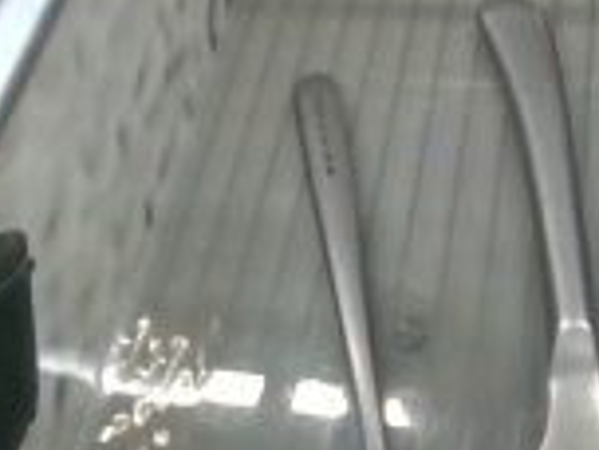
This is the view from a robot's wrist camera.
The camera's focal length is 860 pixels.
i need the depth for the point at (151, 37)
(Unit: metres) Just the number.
0.223

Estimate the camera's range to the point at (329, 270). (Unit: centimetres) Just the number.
21.6

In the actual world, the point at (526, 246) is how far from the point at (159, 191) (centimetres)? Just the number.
9.7

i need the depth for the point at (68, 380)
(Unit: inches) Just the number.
7.7

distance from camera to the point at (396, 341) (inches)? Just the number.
8.1

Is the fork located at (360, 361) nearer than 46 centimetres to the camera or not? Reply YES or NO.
YES

